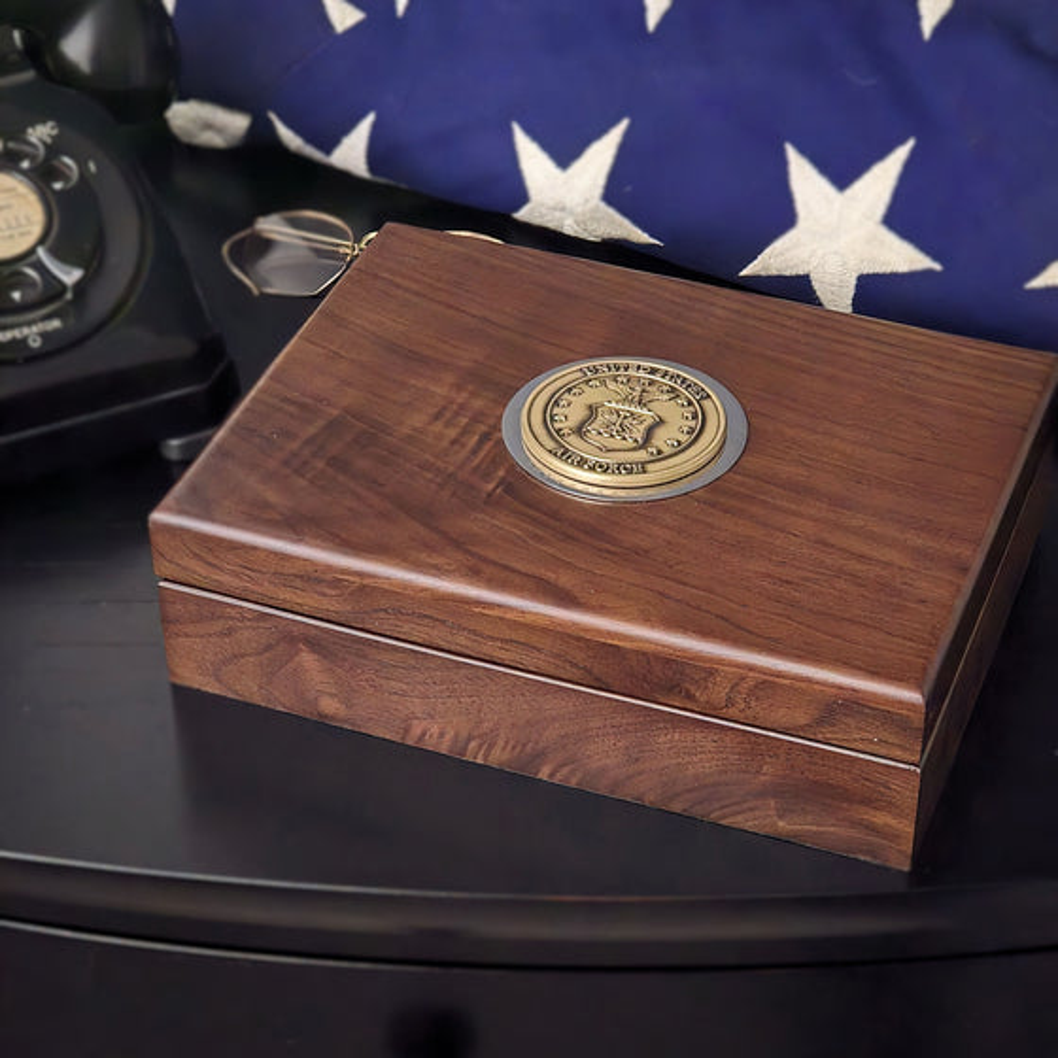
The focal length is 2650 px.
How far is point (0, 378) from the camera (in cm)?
88.6
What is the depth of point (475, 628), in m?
0.767
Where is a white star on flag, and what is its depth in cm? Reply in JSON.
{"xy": [841, 231], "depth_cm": 94.7}
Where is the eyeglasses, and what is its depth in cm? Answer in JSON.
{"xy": [297, 252], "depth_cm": 101.8}
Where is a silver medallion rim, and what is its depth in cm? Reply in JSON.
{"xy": [645, 495], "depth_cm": 78.7}
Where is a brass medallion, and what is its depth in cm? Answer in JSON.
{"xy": [624, 429], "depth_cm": 80.8}
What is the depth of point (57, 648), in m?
0.844
